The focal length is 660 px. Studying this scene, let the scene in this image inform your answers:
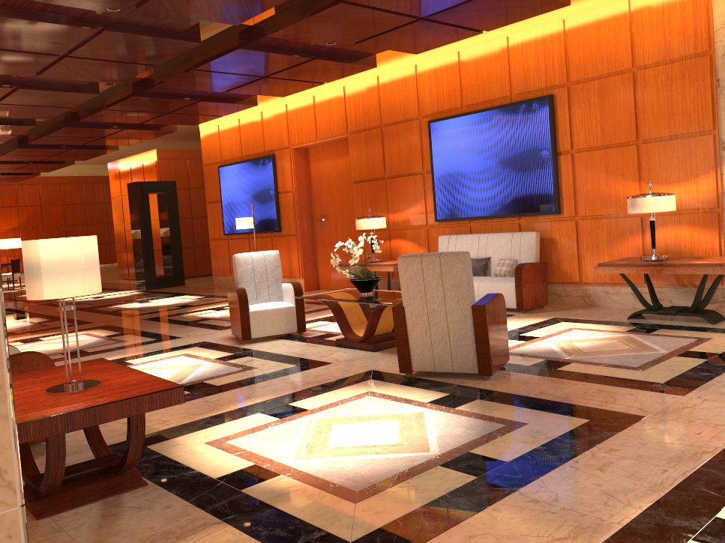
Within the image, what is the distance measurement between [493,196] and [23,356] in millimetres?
6264

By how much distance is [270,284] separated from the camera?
7702 millimetres

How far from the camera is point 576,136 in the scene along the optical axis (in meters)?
7.84

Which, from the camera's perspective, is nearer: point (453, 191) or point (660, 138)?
point (660, 138)

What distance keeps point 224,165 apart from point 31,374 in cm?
1033

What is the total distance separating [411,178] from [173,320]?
4.06m

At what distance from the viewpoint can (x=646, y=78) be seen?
7163mm

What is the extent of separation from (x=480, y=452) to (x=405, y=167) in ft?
22.7

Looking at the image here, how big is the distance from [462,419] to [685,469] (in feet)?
4.29

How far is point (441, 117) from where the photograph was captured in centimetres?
933

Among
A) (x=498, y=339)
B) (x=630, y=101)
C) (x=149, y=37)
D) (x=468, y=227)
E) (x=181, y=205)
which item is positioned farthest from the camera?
(x=181, y=205)

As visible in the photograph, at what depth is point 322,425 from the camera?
4.14 m

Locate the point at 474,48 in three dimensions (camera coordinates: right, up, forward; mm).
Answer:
(1491, 2982, 8779)

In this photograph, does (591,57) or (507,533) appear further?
(591,57)

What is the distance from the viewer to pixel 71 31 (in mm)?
6370

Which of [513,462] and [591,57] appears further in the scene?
[591,57]

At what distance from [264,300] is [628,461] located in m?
5.09

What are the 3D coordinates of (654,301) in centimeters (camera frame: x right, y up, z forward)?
(304, -31, 694)

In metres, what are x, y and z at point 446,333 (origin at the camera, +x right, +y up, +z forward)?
(0.62, -0.46, 4.94)

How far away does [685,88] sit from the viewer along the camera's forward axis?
6.89 m

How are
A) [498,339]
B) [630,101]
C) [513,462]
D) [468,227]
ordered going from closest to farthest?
1. [513,462]
2. [498,339]
3. [630,101]
4. [468,227]

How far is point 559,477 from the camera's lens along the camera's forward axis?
10.1 ft

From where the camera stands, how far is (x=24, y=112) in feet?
33.2
